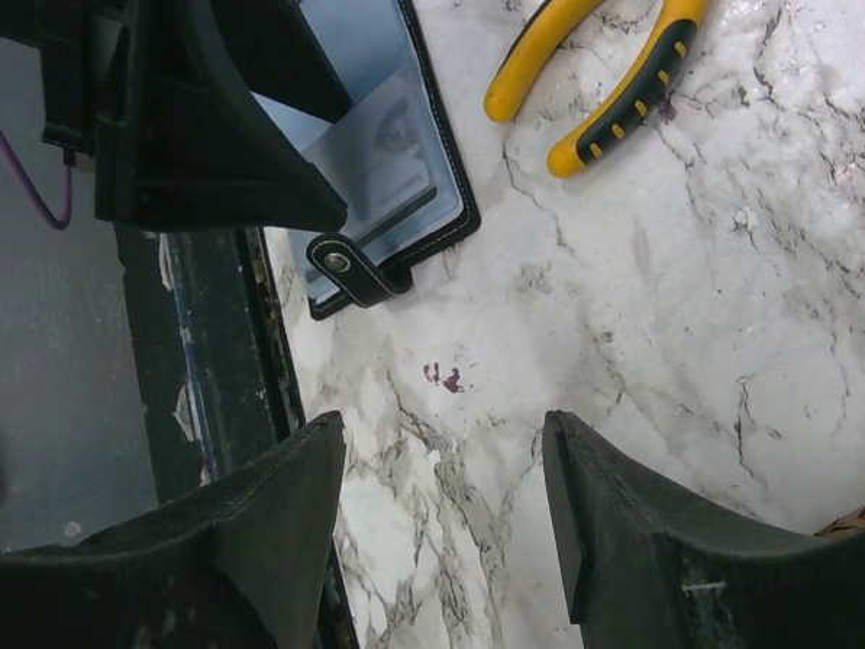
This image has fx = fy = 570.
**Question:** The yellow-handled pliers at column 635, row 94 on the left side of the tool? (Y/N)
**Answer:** N

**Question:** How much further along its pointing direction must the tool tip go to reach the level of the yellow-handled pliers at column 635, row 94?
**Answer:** The yellow-handled pliers at column 635, row 94: 9.5 cm.

